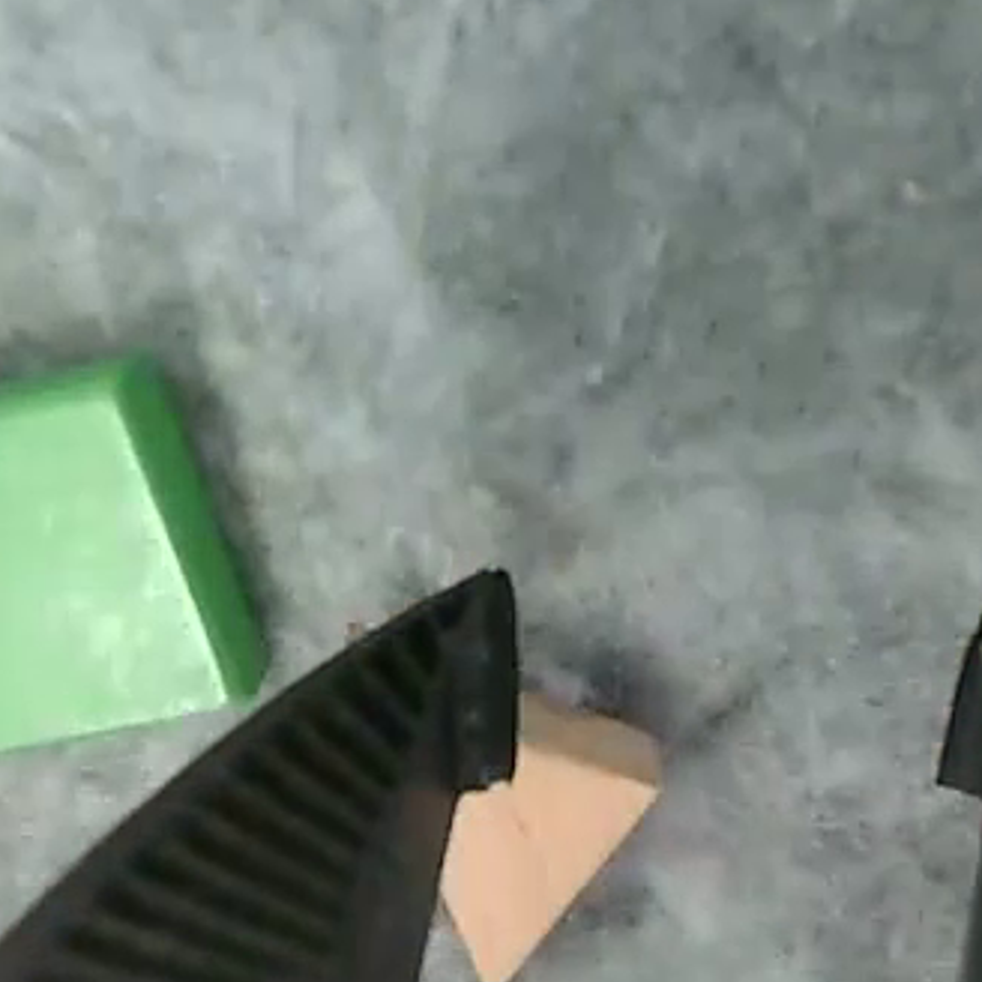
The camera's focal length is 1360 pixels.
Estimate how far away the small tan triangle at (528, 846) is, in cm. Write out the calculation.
True size ≈ 2.8 cm
Endpoints: (467, 949), (606, 718)
Apparent size = √((606 - 467)² + (949 - 718)²) = 270 px
Distance from the camera = focal length × true size / apparent size = 1360 × 2.8 / 270 = 14.1 cm
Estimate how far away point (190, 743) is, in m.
0.148
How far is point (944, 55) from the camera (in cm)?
11.7
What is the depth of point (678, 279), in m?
0.125
